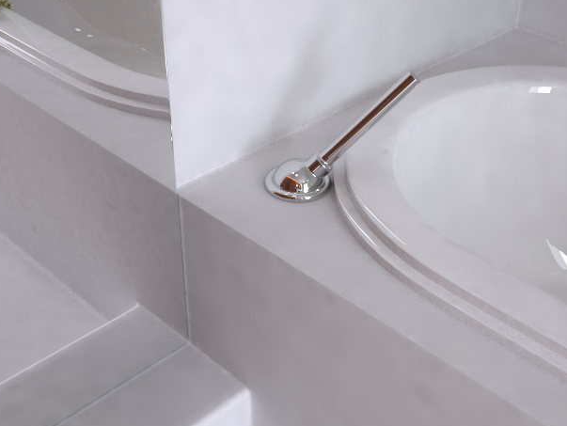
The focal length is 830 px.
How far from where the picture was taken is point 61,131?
1.15 metres

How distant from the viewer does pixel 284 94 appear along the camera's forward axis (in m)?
1.48

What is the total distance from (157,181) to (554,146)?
865 millimetres

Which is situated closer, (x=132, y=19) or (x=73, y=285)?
(x=132, y=19)

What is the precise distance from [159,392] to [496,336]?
0.63 m

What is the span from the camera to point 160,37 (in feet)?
3.94

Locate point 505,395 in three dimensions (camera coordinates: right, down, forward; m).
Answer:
(0.27, 0.22, 1.01)

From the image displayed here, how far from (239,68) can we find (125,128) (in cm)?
24

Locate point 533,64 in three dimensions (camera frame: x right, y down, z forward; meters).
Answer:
(0.55, -0.33, 1.81)

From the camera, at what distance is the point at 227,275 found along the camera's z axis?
1358 millimetres

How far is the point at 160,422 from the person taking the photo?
1.40 m

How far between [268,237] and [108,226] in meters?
0.24

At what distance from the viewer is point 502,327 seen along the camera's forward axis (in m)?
1.08

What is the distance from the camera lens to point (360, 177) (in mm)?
1352

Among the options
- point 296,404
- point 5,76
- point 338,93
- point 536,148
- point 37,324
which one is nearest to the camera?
point 5,76

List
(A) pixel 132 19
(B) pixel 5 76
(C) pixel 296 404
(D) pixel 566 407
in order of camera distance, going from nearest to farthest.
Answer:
(D) pixel 566 407, (B) pixel 5 76, (A) pixel 132 19, (C) pixel 296 404

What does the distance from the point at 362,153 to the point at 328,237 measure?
0.21m

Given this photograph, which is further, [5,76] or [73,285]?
[73,285]

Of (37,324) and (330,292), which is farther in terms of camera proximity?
(37,324)

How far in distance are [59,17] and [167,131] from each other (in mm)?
270

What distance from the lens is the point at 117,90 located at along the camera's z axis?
1.19 metres

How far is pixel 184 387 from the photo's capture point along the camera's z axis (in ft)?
4.79

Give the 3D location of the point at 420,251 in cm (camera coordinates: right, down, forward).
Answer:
(20, 6, 119)
